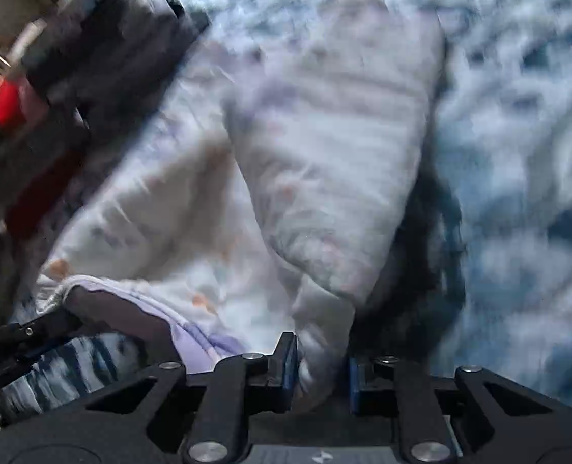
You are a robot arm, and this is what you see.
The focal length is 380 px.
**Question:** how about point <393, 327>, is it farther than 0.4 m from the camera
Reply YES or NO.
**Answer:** NO

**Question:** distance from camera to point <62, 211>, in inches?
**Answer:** 19.5

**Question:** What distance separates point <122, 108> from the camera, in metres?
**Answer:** 0.490

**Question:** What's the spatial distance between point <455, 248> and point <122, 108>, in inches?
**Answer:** 19.1

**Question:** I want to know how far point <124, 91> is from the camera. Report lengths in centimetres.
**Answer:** 48.0

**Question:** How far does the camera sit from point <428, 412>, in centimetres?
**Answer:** 6.4

